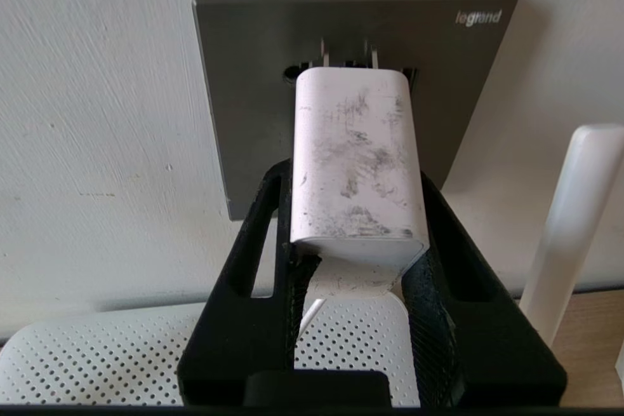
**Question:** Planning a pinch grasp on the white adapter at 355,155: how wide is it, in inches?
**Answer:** 1.2 inches

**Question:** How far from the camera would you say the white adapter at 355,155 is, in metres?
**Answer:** 0.100 metres

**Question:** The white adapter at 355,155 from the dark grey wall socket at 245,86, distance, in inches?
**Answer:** 1.8 inches

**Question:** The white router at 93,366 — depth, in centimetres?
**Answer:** 20.0 centimetres

